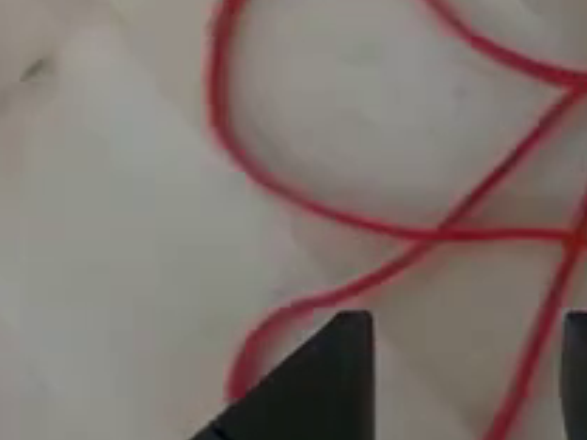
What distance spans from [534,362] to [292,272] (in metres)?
0.04

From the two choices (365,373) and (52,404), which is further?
(52,404)

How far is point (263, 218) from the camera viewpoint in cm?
13.2

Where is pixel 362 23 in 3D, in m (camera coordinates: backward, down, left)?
(-0.130, -0.028, -0.010)

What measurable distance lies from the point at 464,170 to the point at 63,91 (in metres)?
0.06

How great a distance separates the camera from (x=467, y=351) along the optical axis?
12.5cm

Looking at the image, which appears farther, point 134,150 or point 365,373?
point 134,150

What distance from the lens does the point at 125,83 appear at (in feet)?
0.45

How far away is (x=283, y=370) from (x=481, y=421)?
4.7 centimetres

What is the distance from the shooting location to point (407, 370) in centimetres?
12.7

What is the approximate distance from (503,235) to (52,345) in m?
0.07

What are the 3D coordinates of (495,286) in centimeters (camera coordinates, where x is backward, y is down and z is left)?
(-12.5, 0.9, -2.8)

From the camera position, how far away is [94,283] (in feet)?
0.45

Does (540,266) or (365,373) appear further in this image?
(540,266)

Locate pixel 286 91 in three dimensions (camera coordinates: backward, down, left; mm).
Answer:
(-132, -19, 1)

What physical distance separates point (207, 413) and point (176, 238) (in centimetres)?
2.5

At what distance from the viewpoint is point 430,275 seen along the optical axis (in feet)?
0.42

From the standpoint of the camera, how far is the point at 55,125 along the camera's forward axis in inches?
5.48

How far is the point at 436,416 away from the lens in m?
0.13

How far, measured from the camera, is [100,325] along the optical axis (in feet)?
0.45

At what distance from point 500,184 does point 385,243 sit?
1.8 cm
